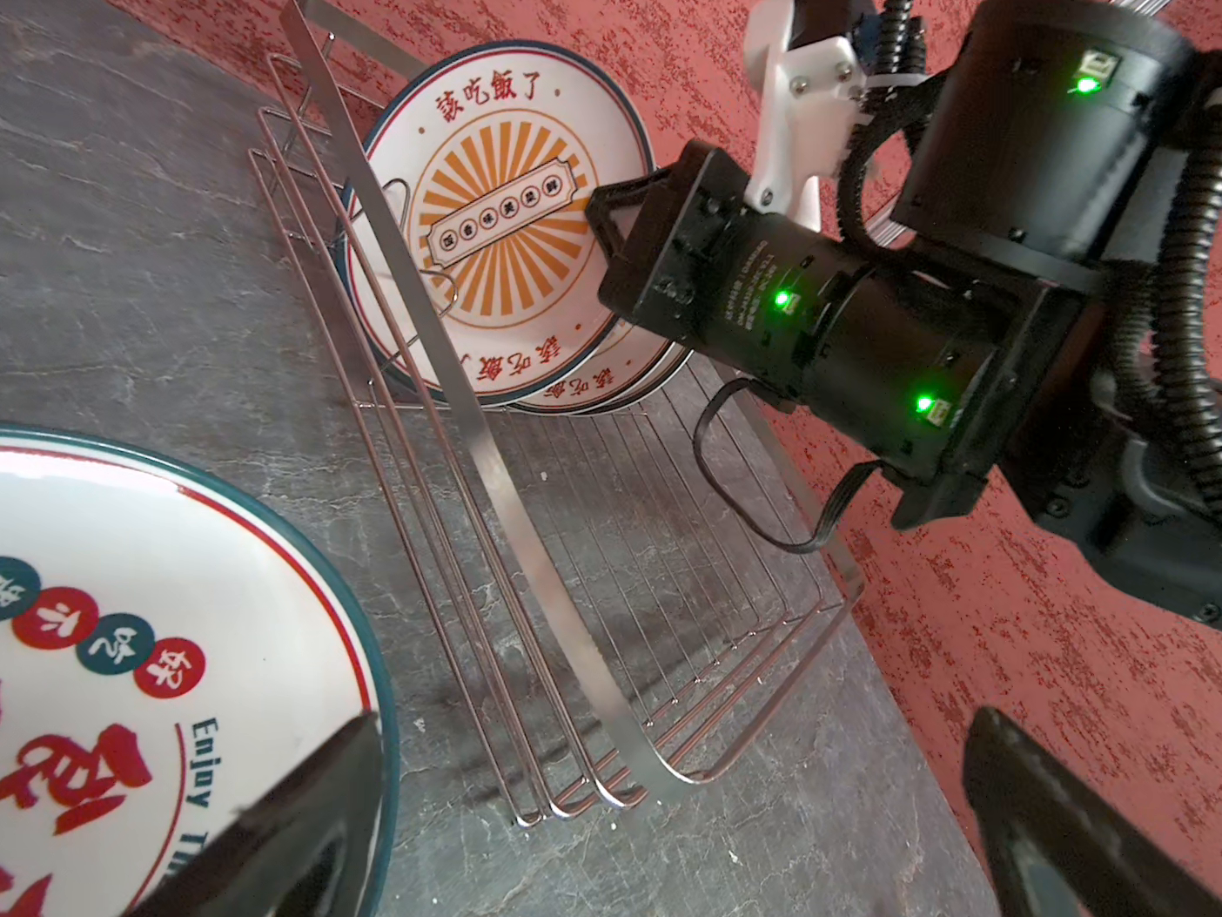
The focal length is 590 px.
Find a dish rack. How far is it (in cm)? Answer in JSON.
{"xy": [631, 628], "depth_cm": 39.5}
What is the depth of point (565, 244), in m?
0.31
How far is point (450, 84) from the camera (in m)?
0.32
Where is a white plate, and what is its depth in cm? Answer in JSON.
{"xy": [509, 131], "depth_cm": 31.9}
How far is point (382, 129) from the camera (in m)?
0.33
